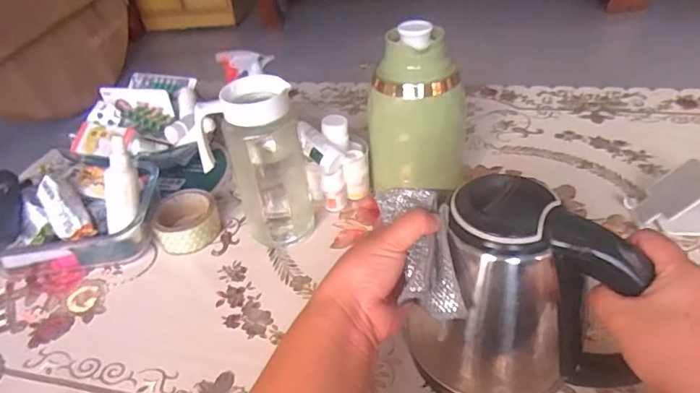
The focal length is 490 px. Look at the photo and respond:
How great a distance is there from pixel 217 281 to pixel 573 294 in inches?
15.54

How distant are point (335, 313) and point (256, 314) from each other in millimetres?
232

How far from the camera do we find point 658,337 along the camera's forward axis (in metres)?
0.312

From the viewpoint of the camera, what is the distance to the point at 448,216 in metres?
0.382

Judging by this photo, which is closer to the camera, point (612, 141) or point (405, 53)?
point (405, 53)

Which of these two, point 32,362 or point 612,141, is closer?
point 32,362

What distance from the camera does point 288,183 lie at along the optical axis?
608 mm

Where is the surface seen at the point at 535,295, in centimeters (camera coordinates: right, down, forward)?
(14.8, 7.9, 38.9)

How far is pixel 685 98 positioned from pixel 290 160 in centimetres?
70.1

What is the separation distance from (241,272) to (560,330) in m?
0.368

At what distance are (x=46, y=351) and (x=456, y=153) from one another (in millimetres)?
537

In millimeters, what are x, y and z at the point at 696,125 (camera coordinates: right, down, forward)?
(548, -113, 772)

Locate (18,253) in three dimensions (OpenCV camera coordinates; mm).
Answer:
(-411, 70, 605)

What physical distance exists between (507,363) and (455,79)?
34.0cm

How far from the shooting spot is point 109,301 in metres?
0.586

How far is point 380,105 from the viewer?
62.4 centimetres

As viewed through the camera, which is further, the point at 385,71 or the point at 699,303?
the point at 385,71

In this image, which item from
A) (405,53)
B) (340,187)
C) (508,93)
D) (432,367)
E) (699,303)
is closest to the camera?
(699,303)

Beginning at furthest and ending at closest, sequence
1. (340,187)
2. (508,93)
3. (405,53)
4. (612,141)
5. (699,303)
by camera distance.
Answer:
(508,93) → (612,141) → (340,187) → (405,53) → (699,303)

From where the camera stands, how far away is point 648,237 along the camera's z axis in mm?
349

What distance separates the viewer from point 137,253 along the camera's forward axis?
2.091 ft

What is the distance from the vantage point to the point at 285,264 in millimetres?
606

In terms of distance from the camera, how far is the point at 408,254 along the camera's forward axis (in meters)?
0.376
